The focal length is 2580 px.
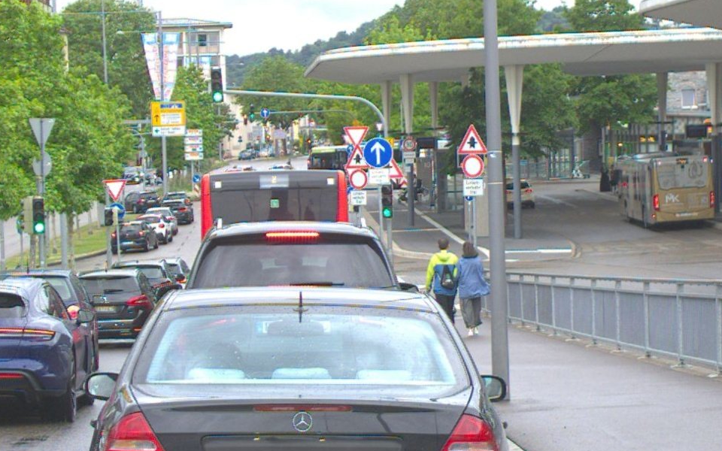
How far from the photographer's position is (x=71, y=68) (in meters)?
68.3

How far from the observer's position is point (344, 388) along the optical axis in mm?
9881

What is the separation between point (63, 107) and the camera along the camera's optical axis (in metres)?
57.4

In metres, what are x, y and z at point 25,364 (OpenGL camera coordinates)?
(-3.07, -1.27, -23.52)

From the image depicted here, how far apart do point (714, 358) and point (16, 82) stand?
31.1m

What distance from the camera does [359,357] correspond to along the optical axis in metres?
9.29

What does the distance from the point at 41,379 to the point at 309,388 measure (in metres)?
13.8

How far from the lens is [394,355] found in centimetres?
1039

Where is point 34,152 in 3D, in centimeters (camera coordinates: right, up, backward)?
(-719, 159, -5662)

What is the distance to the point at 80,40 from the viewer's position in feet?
225

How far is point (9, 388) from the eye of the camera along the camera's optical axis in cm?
2321

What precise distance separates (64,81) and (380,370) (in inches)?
2326

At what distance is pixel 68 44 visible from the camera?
68.5m

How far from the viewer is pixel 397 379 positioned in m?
9.78

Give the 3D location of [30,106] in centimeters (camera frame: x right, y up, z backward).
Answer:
(-727, 260, -5665)
